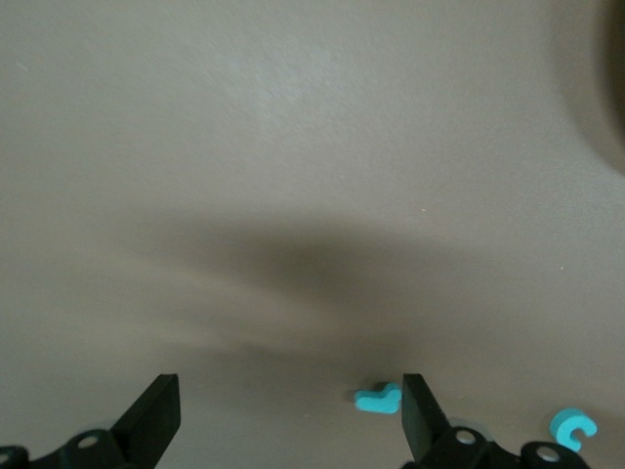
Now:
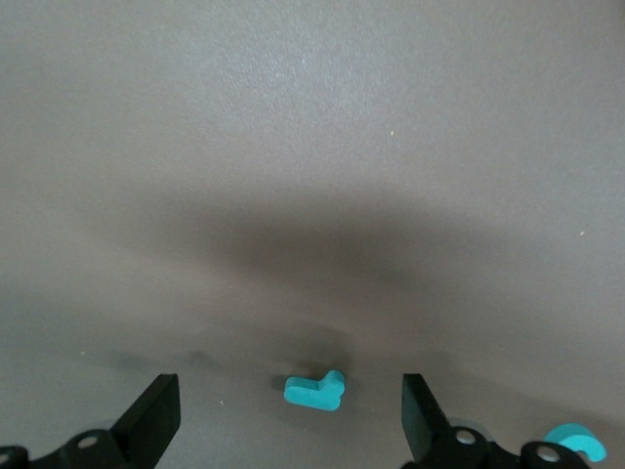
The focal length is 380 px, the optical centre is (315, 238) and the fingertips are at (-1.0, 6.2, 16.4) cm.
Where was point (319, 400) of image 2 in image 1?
[382, 405]
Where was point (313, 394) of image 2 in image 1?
[377, 402]
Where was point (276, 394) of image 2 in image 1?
[348, 404]
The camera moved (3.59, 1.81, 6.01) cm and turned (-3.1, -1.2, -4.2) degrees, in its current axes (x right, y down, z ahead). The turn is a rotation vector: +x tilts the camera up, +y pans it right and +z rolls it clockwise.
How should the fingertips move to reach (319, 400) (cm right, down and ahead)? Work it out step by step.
Match in image 1: (382, 405)
Lens distortion: small
With the camera's turn undone = (382, 405) rotated by (3.1, 1.2, 4.2) degrees = (377, 386)
Shift in x = 377 - 319 = 58 px
Pixels from centre = 377 - 315 = 62 px
Depth = (focal length × move right - pixels from centre × move ahead) / shift = (380 × 3.59 - 62 × 6.01) / 58 = (1364.2 - 372.62) / 58 = 991.58 / 58 = 17.1 cm
Right of the camera = (x - centre x) × depth / focal length = (319 - 315) × 17.1 / 380 = 0.2 cm
Down from the camera = (y - centre y) × depth / focal length = (400 - 238) × 17.1 / 380 = 7.3 cm
From the fingertips = (right, down, depth) - fingertips = (0.2, 7.3, 17.1) - (-1.0, 6.2, 16.4) = (1.2, 1.1, 0.7) cm
Would closing now pinch that exact spot? maybe
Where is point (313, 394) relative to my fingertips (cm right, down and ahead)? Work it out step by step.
Match in image 1: (377, 402)
Lens distortion: small
With the camera's turn undone = (377, 402) rotated by (3.1, 1.2, 4.2) degrees = (373, 383)
Shift in x = 373 - 313 = 60 px
Pixels from centre = 373 - 315 = 58 px
Depth = (focal length × move right - pixels from centre × move ahead) / shift = (380 × 3.59 - 58 × 6.01) / 60 = (1364.2 - 348.58) / 60 = 1015.62 / 60 = 16.9 cm
Right of the camera = (x - centre x) × depth / focal length = (313 - 315) × 16.9 / 380 = -0.1 cm
Down from the camera = (y - centre y) × depth / focal length = (394 - 238) × 16.9 / 380 = 6.9 cm
From the fingertips = (right, down, depth) - fingertips = (-0.1, 6.9, 16.9) - (-1.0, 6.2, 16.4) = (0.9, 0.7, 0.5) cm
Would closing now pinch that exact spot? yes
